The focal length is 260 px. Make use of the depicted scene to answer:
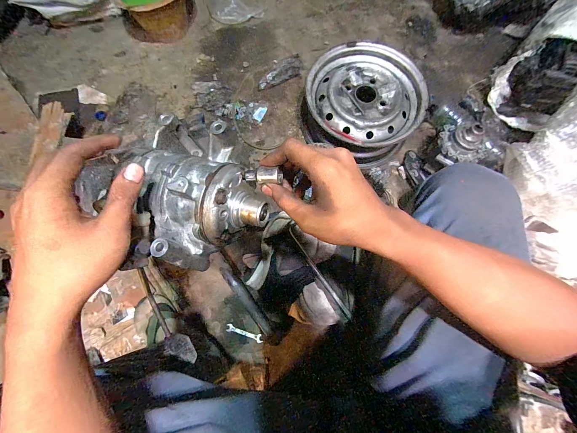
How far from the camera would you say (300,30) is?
38.10 inches

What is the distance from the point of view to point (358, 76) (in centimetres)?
76.0

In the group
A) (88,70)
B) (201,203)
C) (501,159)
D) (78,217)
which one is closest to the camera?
(78,217)

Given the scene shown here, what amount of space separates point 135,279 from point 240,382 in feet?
1.225

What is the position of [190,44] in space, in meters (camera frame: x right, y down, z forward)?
(-0.365, -0.639, 0.952)

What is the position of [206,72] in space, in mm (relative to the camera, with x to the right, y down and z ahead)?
(-285, -500, 890)

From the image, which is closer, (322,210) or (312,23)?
(322,210)

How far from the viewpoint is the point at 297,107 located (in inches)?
34.71

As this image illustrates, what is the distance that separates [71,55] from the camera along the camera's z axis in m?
0.930

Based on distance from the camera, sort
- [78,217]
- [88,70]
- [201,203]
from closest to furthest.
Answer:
1. [78,217]
2. [201,203]
3. [88,70]

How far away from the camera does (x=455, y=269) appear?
0.242 metres

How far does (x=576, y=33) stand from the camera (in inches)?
26.58

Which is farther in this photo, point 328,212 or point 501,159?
point 501,159

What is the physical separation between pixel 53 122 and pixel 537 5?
1.531 metres

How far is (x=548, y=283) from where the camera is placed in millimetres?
243

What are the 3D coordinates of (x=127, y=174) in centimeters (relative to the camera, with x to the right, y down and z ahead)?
(-13.6, -3.5, 21.7)

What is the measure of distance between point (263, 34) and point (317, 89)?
15.39 inches

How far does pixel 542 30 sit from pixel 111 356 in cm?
147.4

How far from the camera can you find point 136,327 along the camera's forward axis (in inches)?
25.99

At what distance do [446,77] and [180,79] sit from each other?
0.972 m

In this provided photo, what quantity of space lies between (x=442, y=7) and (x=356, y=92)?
21.29 inches

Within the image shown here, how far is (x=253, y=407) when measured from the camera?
359 millimetres

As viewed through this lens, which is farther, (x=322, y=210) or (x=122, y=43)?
(x=122, y=43)
